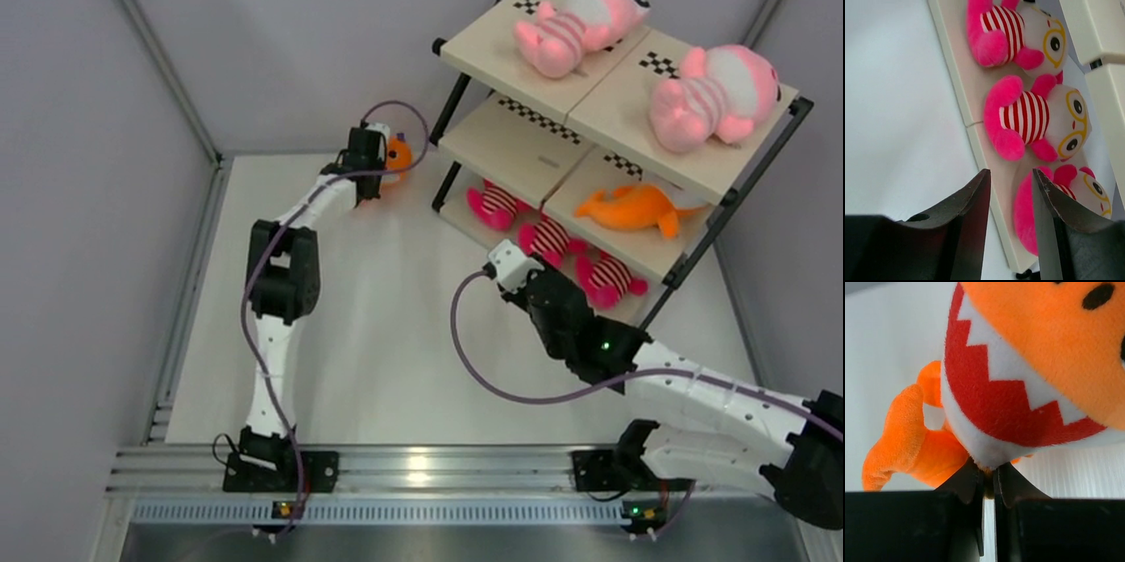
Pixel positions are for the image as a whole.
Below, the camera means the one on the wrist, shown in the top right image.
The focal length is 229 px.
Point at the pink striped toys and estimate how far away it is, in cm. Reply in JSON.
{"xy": [1028, 117], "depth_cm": 31.2}
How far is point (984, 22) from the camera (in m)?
0.311
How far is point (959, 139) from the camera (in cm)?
33.6
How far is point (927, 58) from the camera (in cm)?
33.1
